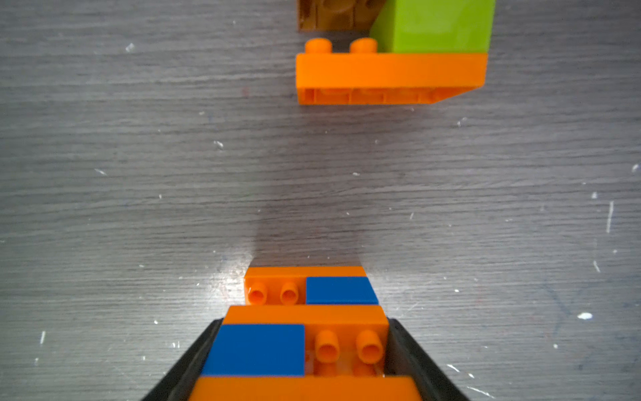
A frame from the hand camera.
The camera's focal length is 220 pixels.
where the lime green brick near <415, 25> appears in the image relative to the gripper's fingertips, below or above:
Above.
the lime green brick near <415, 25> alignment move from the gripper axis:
3 cm to the right, 10 cm up.
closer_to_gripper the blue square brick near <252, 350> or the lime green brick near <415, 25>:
The blue square brick.
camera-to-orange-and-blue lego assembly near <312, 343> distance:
8 cm.
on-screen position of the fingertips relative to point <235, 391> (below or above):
Above.
